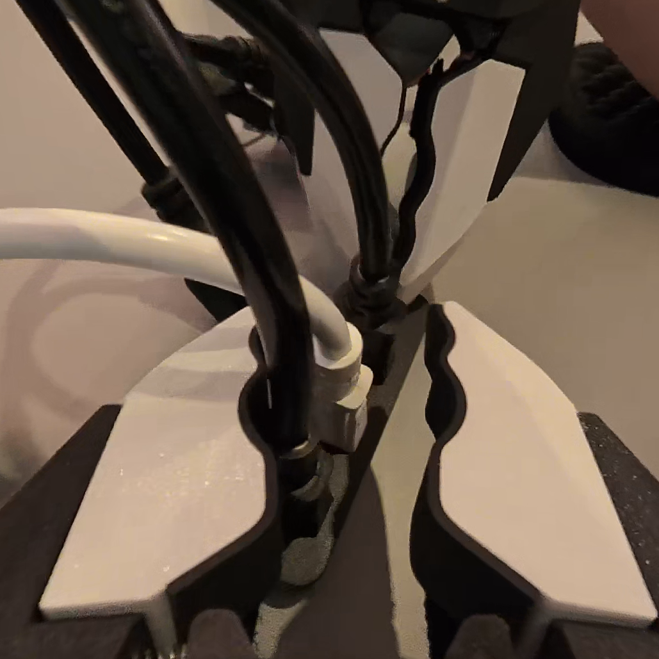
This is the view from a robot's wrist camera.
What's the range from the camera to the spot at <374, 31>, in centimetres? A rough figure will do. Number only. 16
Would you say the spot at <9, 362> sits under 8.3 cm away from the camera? No.
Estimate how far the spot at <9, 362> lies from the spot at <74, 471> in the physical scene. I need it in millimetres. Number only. 148
